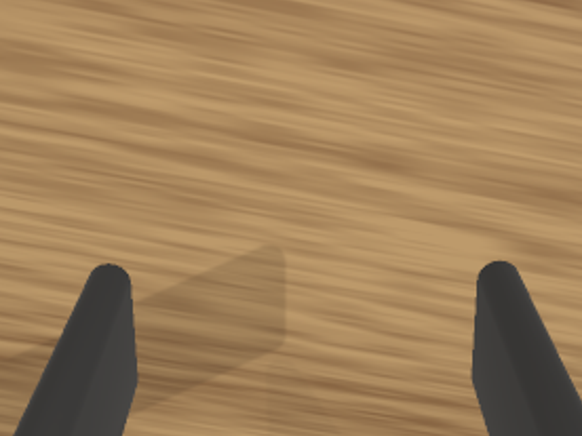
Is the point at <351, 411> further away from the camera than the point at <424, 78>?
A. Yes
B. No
A.
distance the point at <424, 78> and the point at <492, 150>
0.8 inches
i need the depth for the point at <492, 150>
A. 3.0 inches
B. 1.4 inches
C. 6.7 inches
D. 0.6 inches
C.
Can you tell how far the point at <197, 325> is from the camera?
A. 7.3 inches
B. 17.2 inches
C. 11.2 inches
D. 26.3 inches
A.
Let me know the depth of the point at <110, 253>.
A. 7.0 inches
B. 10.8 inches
A.
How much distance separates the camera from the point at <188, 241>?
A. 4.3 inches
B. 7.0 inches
B.
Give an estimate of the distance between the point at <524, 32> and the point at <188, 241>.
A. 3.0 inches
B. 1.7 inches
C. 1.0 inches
A.
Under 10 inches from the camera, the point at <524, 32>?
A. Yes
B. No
A.
